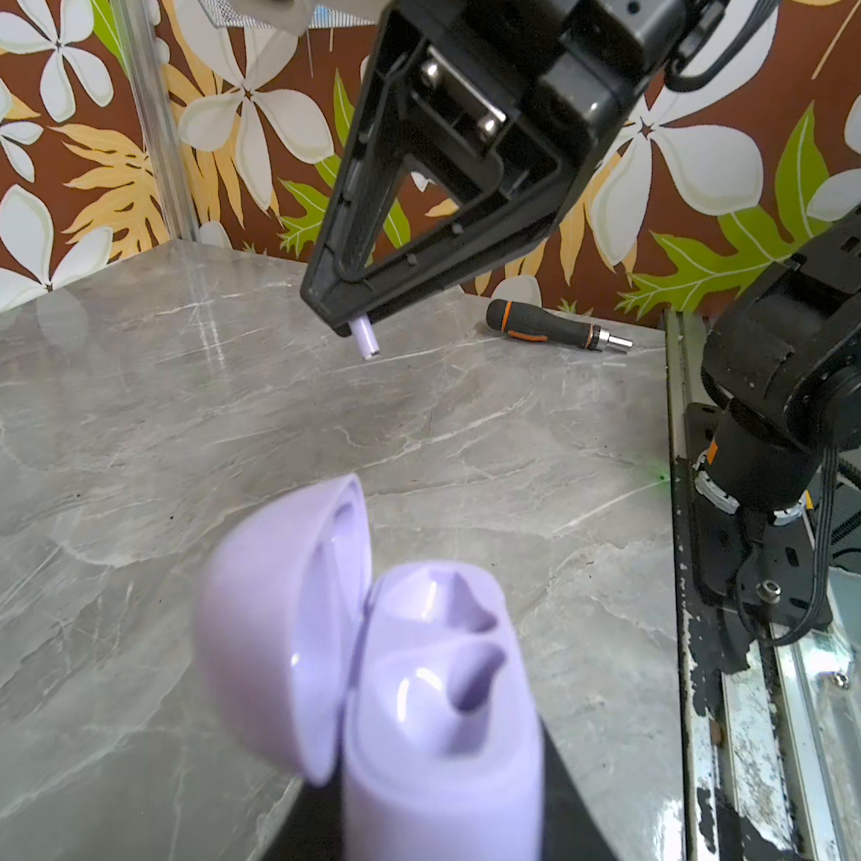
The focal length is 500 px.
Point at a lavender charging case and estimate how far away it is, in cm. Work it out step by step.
Pixel: (437, 685)
Edges: (226, 727), (518, 646)
Size in the image = √((518 − 226)² + (727 − 646)²) = 303 px
True size ≈ 3.8 cm
Distance = focal length × true size ÷ size in the image = 500 × 3.8 ÷ 303 = 6.3 cm
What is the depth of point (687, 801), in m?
0.229
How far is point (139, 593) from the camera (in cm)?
29.7
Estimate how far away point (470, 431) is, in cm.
42.6
